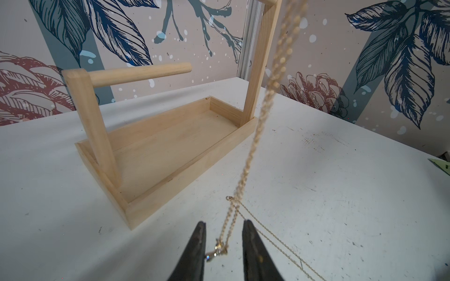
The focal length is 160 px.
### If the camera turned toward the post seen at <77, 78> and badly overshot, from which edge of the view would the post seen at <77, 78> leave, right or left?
right

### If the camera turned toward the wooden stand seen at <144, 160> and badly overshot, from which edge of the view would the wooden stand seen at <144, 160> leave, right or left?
right

